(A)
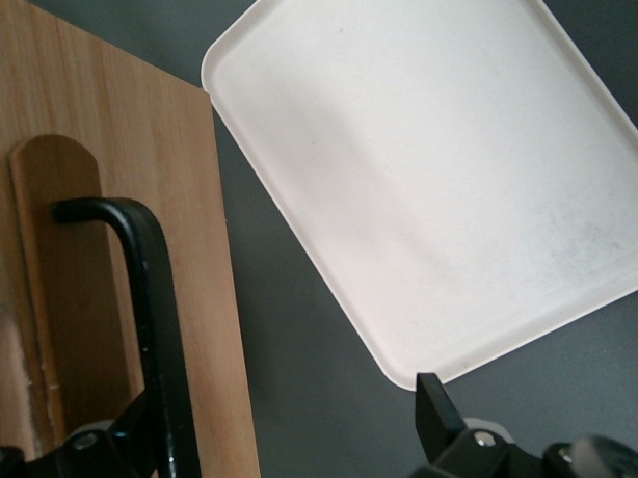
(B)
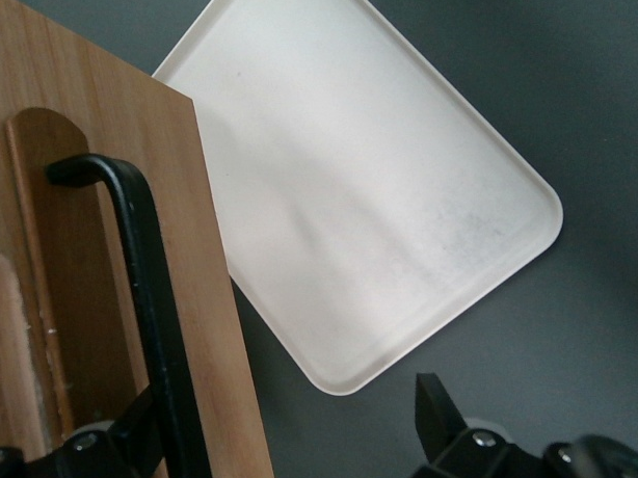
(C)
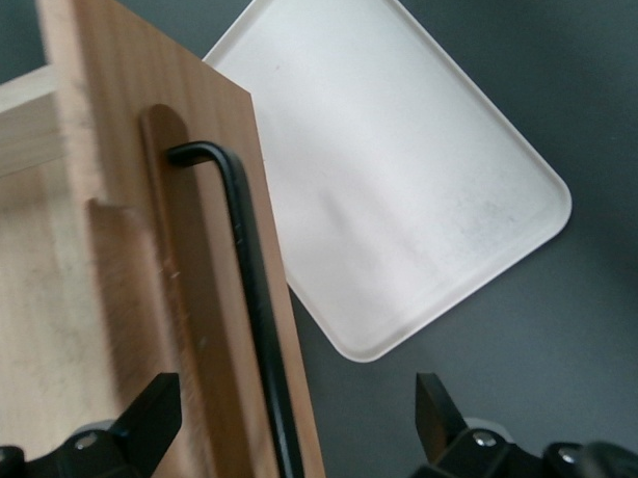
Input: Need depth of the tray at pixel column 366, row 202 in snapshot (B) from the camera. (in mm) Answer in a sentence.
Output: The image puts the tray at pixel column 366, row 202 in snapshot (B) at a depth of 366mm.
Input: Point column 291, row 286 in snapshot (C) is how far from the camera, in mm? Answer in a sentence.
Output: Looking through the camera, point column 291, row 286 in snapshot (C) is about 447mm away.
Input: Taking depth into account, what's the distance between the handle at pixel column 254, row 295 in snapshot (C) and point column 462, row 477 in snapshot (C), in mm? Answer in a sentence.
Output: In the real scene, the handle at pixel column 254, row 295 in snapshot (C) and point column 462, row 477 in snapshot (C) are separated by 97mm, point to point.
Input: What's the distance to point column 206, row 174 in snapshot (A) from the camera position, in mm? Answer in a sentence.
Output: In camera coordinates, point column 206, row 174 in snapshot (A) has a depth of 223mm.
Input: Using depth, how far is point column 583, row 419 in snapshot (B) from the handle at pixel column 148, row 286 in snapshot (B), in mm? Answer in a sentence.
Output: The distance of point column 583, row 419 in snapshot (B) from the handle at pixel column 148, row 286 in snapshot (B) is about 354mm.
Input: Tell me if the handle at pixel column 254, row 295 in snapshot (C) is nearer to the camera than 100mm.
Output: No.
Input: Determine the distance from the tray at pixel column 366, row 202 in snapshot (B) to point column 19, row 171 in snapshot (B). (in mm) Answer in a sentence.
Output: As the crow flies, the tray at pixel column 366, row 202 in snapshot (B) to point column 19, row 171 in snapshot (B) is 276mm.
